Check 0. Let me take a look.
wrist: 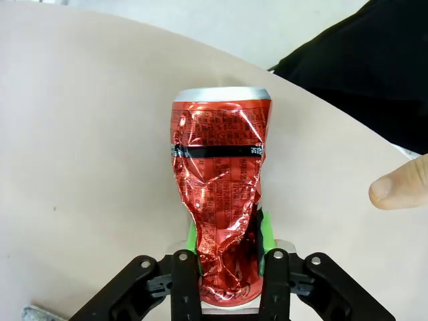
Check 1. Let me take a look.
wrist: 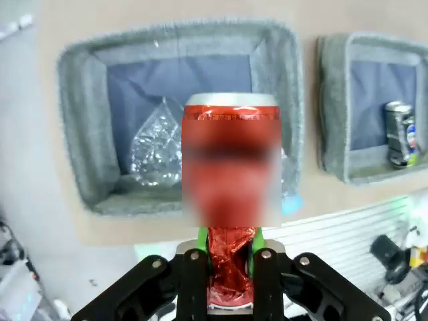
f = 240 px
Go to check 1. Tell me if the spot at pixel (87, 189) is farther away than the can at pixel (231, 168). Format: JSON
{"answer": true}
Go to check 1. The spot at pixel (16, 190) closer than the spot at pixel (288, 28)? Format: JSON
{"answer": false}
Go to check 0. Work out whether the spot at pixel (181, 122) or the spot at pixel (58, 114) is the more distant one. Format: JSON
{"answer": "spot at pixel (58, 114)"}
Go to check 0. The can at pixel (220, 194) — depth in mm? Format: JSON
{"answer_mm": 115}
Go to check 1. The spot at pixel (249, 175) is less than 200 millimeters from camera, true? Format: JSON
{"answer": true}
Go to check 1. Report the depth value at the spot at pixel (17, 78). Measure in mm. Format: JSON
{"answer_mm": 1014}
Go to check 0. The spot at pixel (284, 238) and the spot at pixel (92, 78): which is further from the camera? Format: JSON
{"answer": "spot at pixel (284, 238)"}
